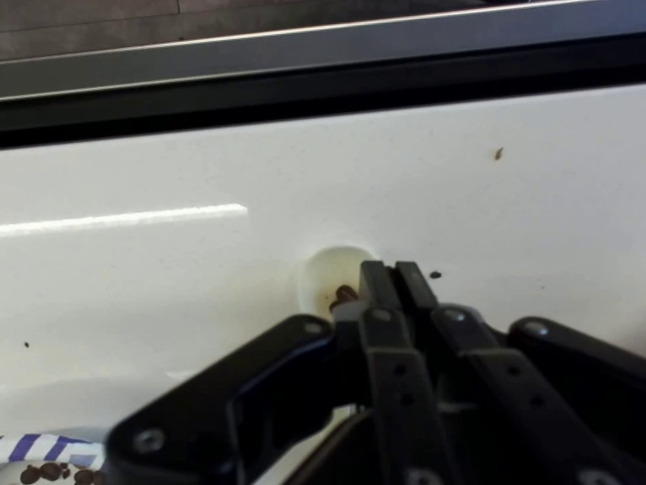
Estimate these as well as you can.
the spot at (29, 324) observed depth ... 20.8 cm.
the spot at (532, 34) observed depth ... 24.1 cm.
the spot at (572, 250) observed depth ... 21.5 cm.
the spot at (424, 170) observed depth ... 20.3 cm.
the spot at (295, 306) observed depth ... 21.3 cm.
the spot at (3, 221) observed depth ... 19.8 cm.
